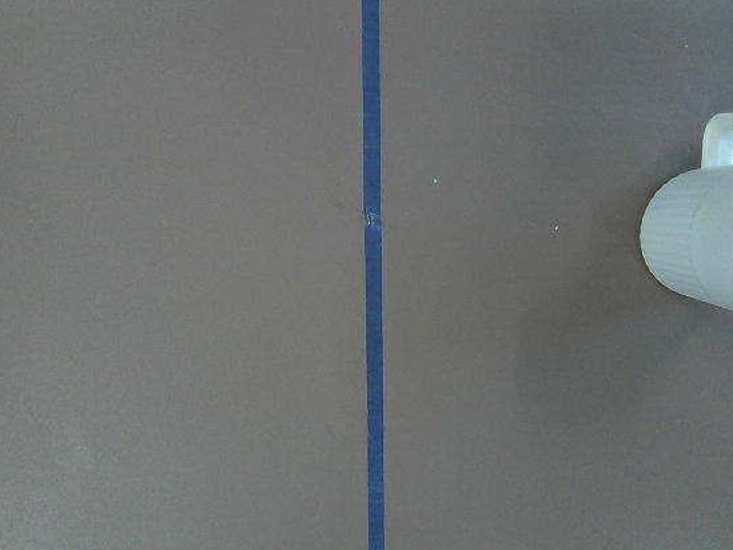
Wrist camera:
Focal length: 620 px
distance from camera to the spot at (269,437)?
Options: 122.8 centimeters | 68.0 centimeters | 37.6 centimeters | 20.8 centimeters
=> 37.6 centimeters
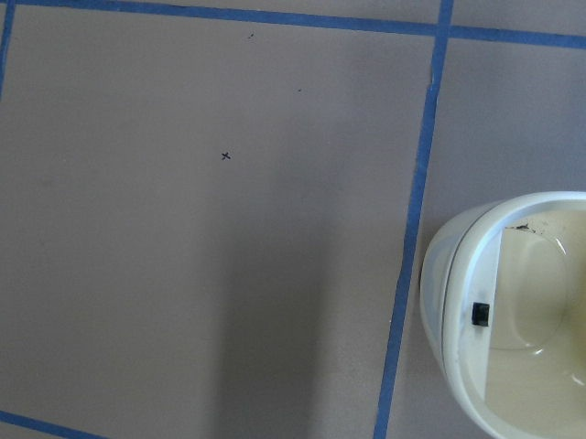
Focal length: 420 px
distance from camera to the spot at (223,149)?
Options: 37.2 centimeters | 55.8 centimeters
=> 37.2 centimeters
